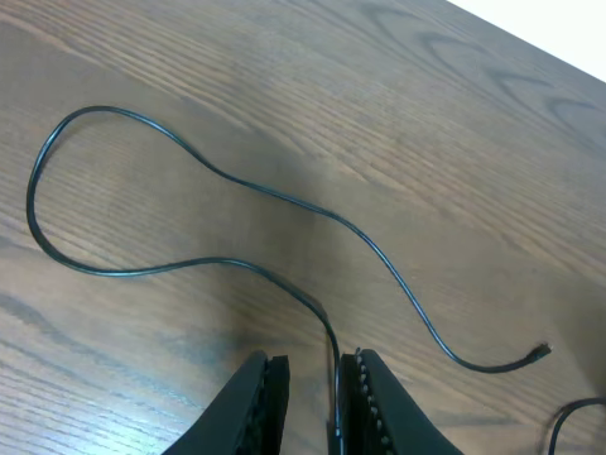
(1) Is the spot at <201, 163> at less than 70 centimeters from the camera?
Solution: yes
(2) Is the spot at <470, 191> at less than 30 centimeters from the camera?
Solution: no
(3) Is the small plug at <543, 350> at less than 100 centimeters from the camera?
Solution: yes
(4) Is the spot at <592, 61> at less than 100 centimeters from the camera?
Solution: yes
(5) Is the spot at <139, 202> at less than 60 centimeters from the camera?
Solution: yes
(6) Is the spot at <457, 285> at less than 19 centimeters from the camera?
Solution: no
